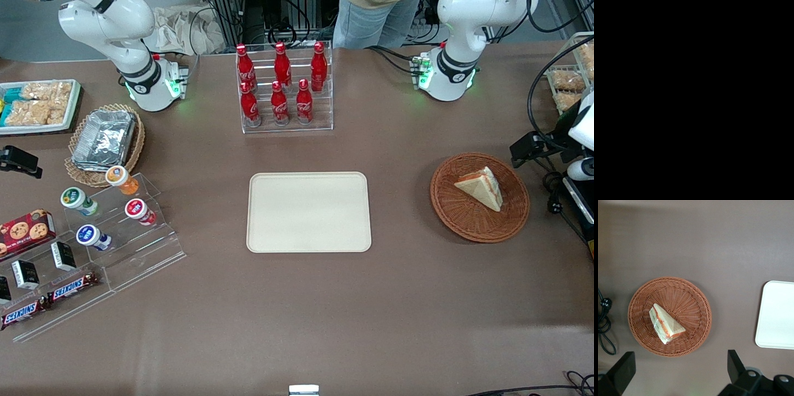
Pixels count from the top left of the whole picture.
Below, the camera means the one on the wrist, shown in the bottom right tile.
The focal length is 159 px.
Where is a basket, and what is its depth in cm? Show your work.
Position in the image: (693, 335)
Edges: (628, 316), (711, 316)
Apparent size = 711 - 628 = 83 px
Physical size ≈ 29.1 cm
Distance from the camera = focal length * physical size / apparent size = 159 * 29.1 / 83 = 55.7 cm
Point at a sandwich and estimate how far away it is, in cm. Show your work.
Position in the image: (665, 324)
Edges: (655, 332), (670, 316)
Apparent size = sqrt((670 - 655)^2 + (332 - 316)^2) = 22 px
Physical size ≈ 7.8 cm
Distance from the camera = focal length * physical size / apparent size = 159 * 7.8 / 22 = 56.4 cm
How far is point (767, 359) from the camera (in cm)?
65.1
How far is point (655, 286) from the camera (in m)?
0.557
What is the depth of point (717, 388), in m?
0.676
